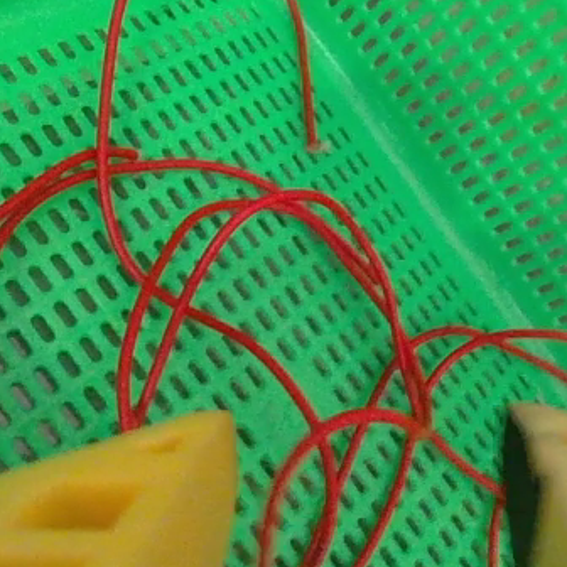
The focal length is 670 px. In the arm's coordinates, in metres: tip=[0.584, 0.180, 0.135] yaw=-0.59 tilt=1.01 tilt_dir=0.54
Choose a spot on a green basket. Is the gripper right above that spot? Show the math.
Green basket: pixel (542, 176)
Going straight down, the gripper lands at: (142, 466)
Gap right in the picture: about 0.117 m
Gap up in the picture: about 0.097 m
Picture right, in the arm's axes = (cos(yaw), sin(yaw)) = (cos(-0.59), sin(-0.59)) = (0.831, -0.556)
Picture up, in the arm's axes = (-sin(yaw), cos(yaw)) = (0.556, 0.831)
Move = gap right * picture right + gap up * picture up = 0.117 * (0.831, -0.556) + 0.097 * (0.556, 0.831) = (0.151, 0.016) m
Target = tip + move = (0.584, 0.180) + (0.151, 0.016) = (0.735, 0.196) m
Distance to move = sqrt(0.151^2 + 0.016^2) = 0.152 m
Lined up (within 0.02 m)? 0.152 >= 0.02, so no
